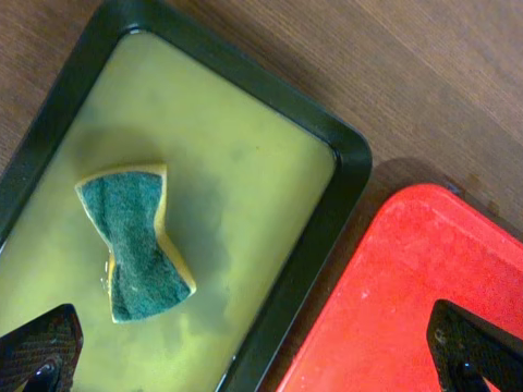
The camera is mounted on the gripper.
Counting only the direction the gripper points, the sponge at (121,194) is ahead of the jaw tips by 11.6 cm.
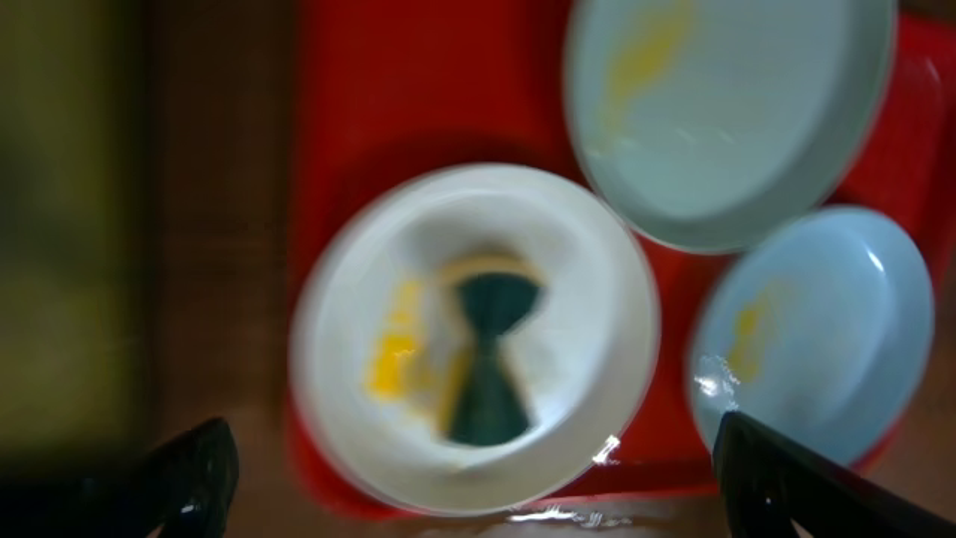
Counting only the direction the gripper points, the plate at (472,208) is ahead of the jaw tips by 16.3 cm.
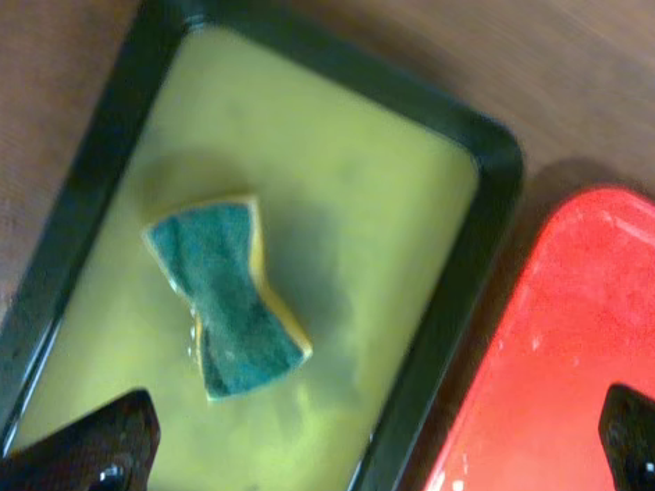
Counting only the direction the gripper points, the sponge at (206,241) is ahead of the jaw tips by 11.6 cm.
